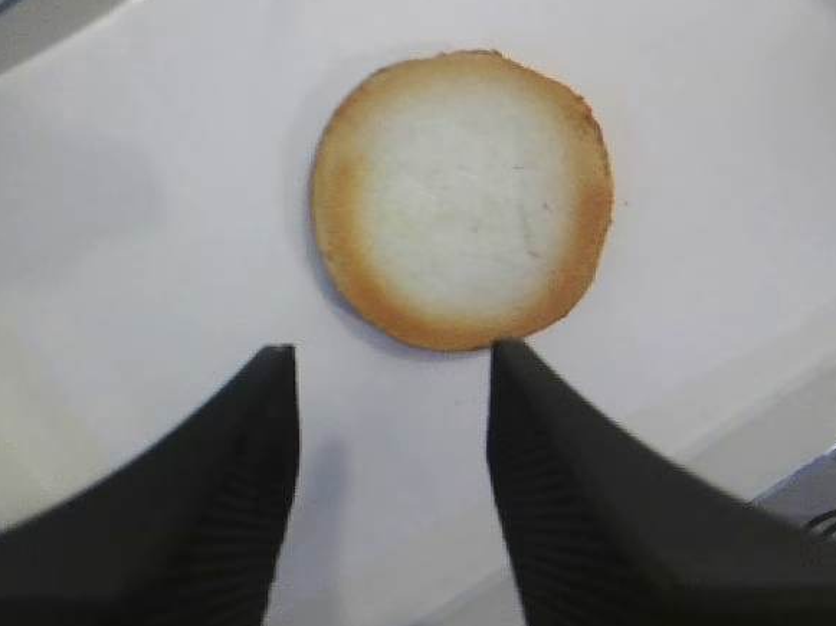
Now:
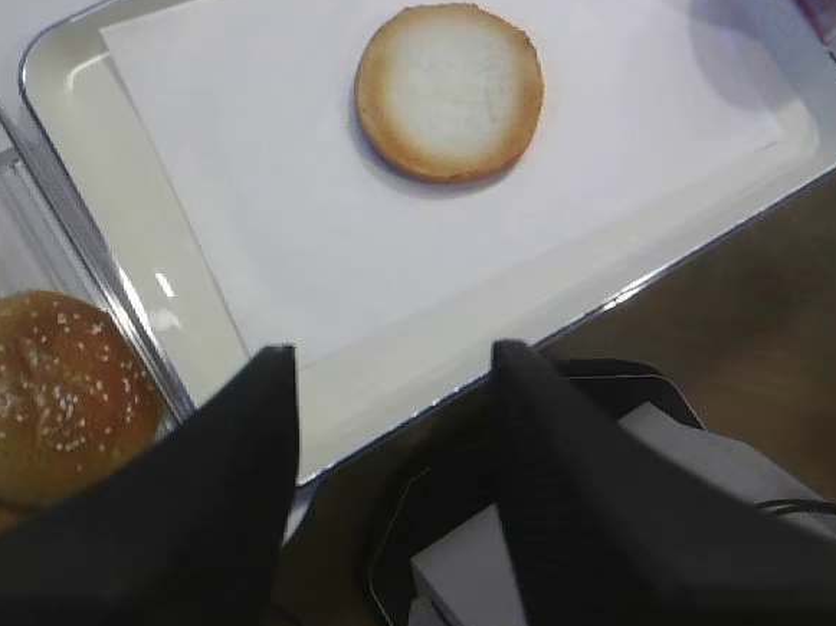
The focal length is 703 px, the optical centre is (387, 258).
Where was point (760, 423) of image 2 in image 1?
hidden
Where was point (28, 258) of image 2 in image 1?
out of view
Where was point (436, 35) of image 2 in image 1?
[436, 115]
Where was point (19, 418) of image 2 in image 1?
out of view
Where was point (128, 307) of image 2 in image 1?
hidden
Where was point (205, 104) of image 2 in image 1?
[71, 245]
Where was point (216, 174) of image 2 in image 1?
[108, 355]
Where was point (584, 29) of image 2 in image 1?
[679, 60]
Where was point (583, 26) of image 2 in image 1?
[676, 55]
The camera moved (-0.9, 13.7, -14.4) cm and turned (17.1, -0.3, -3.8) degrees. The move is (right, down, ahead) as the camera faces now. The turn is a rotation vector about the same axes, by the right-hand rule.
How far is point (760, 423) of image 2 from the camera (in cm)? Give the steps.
Same point in image 1: hidden, so can't triangulate
Estimated depth ≈ 113.4 cm
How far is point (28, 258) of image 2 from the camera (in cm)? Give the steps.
Same point in image 1: out of view, so can't triangulate
Estimated depth ≈ 35.1 cm
